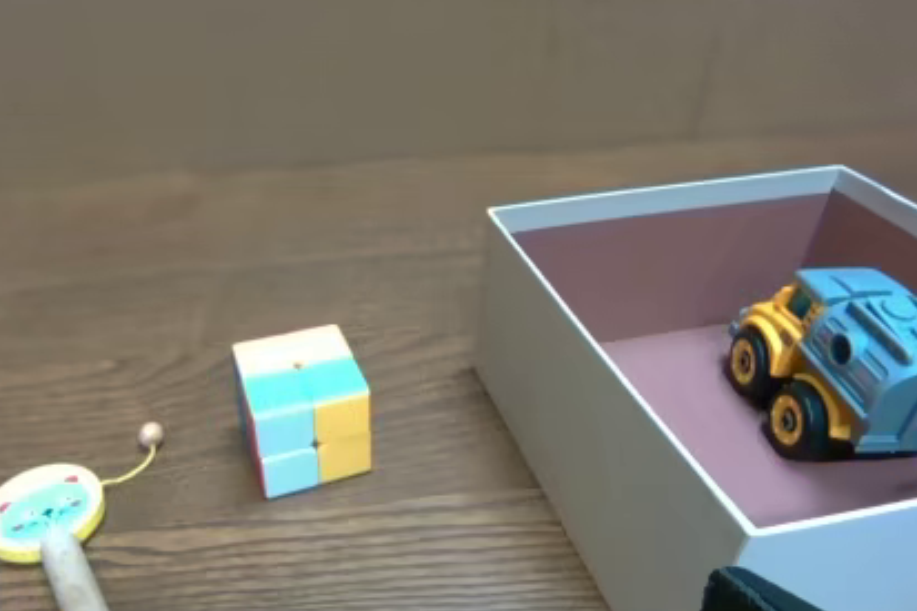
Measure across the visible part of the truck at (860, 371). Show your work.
True size ≈ 8.3 cm
Opposite edges: (855, 267), (864, 453)
Size in pixels = √((864 − 855)² + (453 − 267)²) = 186 px
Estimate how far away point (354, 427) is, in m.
0.301
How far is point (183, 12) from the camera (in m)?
0.522
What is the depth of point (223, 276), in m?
0.461
